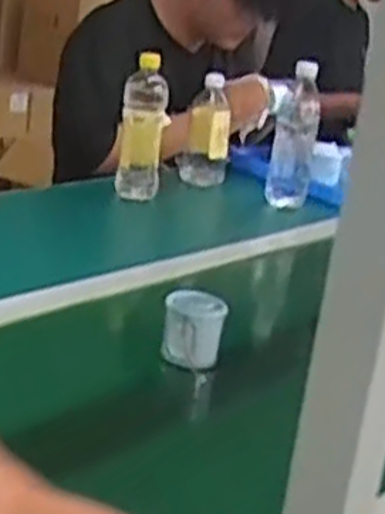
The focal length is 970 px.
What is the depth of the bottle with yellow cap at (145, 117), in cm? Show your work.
Edge pixels: (153, 51), (136, 201)
Actual size ~ 23.2 cm
Size in pixels = sqrt((153 - 136)**2 + (201 - 51)**2) = 151 px
Distance from the camera = focal length * actual size / size in pixels = 970 * 23.2 / 151 = 149.0 cm
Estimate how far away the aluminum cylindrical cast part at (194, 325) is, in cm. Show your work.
Edge pixels: (195, 289), (195, 371)
Actual size ~ 7.7 cm
Size in pixels = 371 - 289 = 82 px
Distance from the camera = focal length * actual size / size in pixels = 970 * 7.7 / 82 = 91.1 cm
